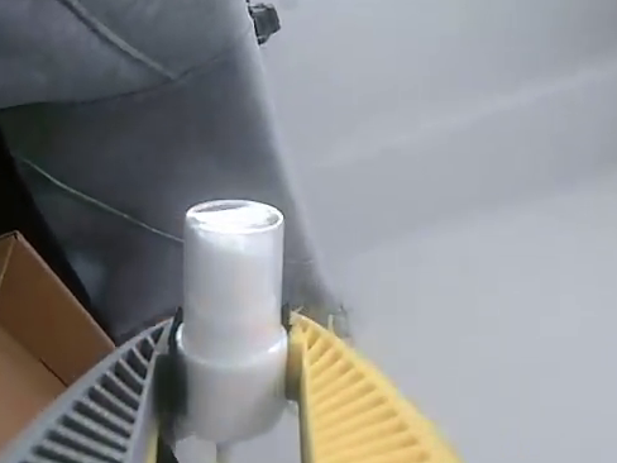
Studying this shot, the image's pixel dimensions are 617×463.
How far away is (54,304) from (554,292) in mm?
963

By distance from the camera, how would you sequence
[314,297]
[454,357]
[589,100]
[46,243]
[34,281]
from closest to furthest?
[34,281] → [46,243] → [314,297] → [454,357] → [589,100]

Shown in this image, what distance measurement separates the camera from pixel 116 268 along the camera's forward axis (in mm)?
492

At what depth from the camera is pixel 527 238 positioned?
123.6 cm

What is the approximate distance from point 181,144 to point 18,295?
15.3 centimetres

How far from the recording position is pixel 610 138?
145.7 cm

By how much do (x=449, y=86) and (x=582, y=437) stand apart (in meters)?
1.034

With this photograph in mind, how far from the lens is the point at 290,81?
1.631 metres

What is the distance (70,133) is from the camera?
1.376 feet

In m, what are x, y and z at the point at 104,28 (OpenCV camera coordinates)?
(-0.131, -0.130, 0.365)

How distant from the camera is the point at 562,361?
38.74 inches

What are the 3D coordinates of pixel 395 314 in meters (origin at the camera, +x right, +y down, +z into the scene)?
(0.170, 0.164, 1.146)

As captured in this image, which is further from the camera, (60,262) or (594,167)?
(594,167)

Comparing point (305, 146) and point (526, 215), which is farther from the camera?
point (305, 146)

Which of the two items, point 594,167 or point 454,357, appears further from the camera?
point 594,167

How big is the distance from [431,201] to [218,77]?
1.075 m

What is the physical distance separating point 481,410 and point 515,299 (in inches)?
10.04

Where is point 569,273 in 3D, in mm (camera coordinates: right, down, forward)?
(491, 81, 1130)

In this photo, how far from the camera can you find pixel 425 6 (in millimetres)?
1606

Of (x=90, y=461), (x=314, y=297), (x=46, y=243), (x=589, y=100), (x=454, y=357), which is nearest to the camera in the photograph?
(x=90, y=461)

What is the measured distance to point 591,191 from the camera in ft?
4.304

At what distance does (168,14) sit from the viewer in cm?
36.1

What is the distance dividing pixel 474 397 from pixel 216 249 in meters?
0.940
